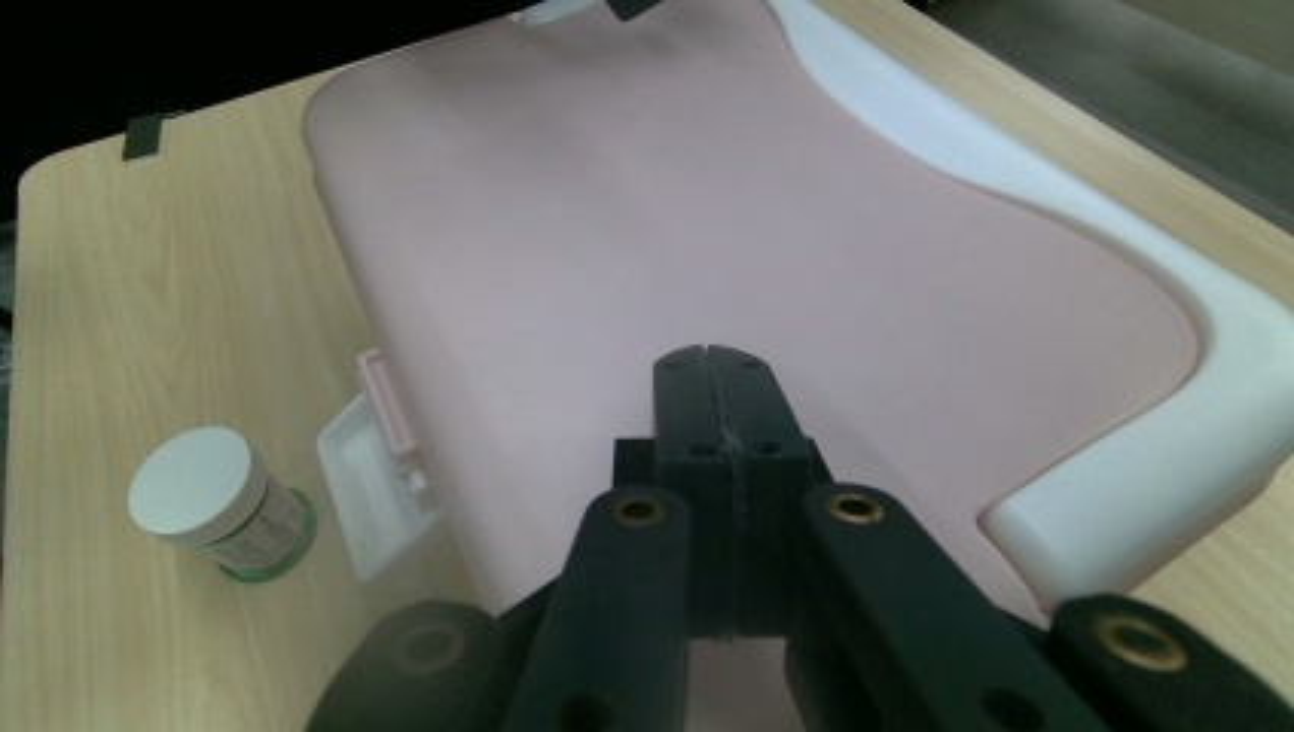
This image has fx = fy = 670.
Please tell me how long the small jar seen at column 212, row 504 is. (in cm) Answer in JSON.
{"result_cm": 6.3}
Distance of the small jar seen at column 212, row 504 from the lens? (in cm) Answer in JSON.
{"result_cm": 21.9}
